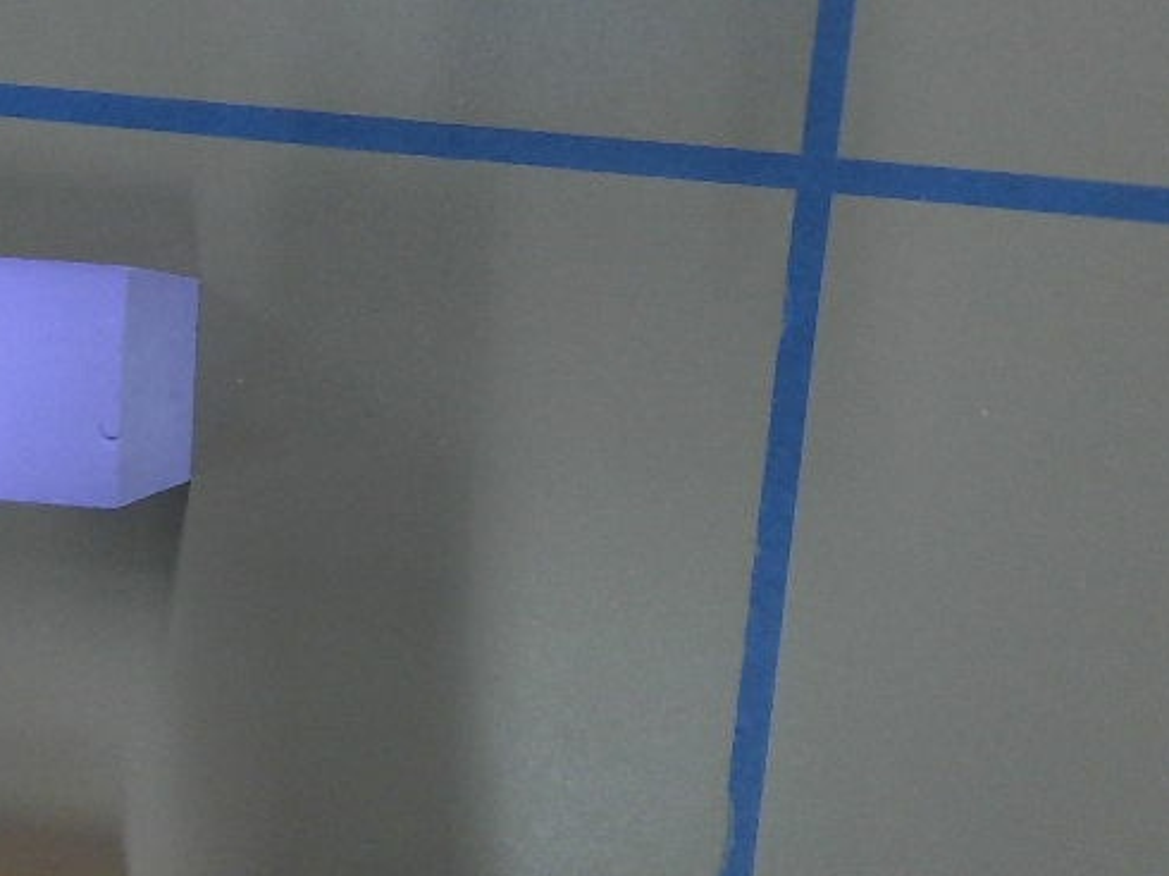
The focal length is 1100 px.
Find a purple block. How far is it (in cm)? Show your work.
Location: (39, 383)
Opposite edges: (33, 503), (46, 262)
Size in the image = sqrt((46 - 33)^2 + (503 - 262)^2) = 241 px
Physical size ≈ 5.9 cm
Depth = focal length * physical size / size in the image = 1100 * 5.9 / 241 = 26.9 cm
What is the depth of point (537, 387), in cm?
31.9
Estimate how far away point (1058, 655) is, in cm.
30.6
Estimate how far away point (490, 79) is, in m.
0.317
